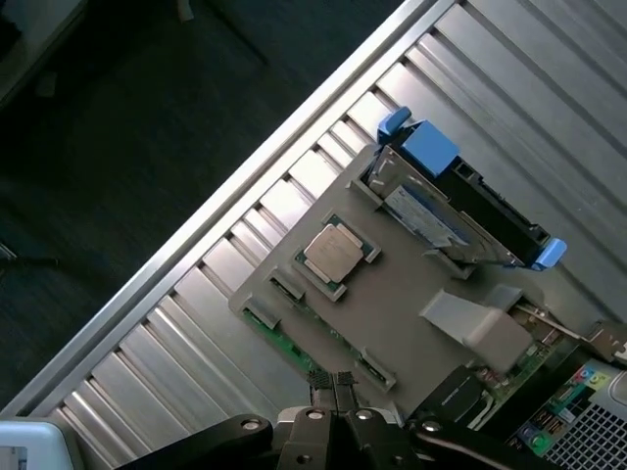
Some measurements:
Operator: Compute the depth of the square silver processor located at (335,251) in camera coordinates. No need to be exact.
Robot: Looking through the camera, the square silver processor located at (335,251) is about 35 cm away.
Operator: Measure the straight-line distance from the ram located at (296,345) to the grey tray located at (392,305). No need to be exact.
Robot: A straight line from the ram located at (296,345) to the grey tray located at (392,305) would be 10 cm long.
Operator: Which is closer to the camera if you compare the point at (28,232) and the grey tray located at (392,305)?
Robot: Between the point at (28,232) and the grey tray located at (392,305), the one closer to the camera is the grey tray located at (392,305).
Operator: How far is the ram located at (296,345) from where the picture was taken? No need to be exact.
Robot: The distance from the camera to the ram located at (296,345) comes out to 36 cm.
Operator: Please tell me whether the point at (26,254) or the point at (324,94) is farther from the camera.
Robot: In terms of distance to the camera, between the point at (26,254) and the point at (324,94) the larger belongs to the point at (26,254).
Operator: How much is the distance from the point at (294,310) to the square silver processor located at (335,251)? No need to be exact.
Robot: Taking depth into account, the point at (294,310) and the square silver processor located at (335,251) are 7 cm apart.
